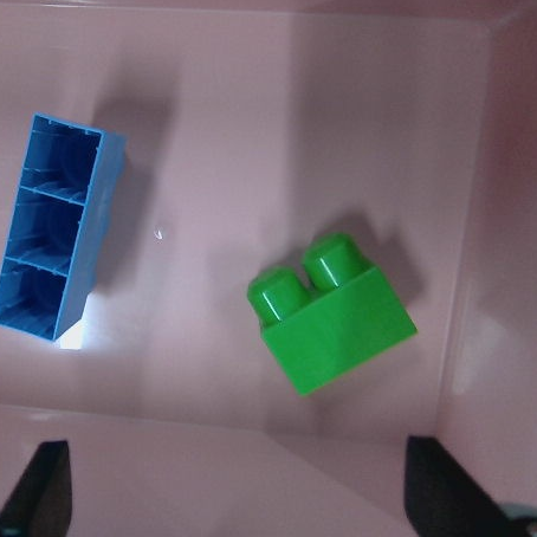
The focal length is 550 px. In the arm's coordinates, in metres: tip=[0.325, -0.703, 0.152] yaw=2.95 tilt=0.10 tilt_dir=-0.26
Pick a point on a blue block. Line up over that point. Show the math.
Blue block: at (75, 161)
Going straight down, the gripper lands at: (241, 331)
Offset right in the image ≈ -0.076 m
Offset up in the image ≈ 0.092 m
Image right, in the arm's axes = (cos(yaw), sin(yaw)) = (cos(2.95), sin(2.95)) = (-0.982, 0.190)
Image up, in the arm's axes = (-sin(yaw), cos(yaw)) = (-0.190, -0.982)
Move = offset right · image right + offset up · image up = -0.076 · (-0.982, 0.190) + 0.092 · (-0.190, -0.982) = (0.057, -0.105) m
New position = tip + move = (0.325, -0.703) + (0.057, -0.105) = (0.382, -0.808) m
Length of the move = √(0.057² + (-0.105)²) = 0.119 m
Lined up before moving (within 0.02 m)? 0.119 ≥ 0.02, so no
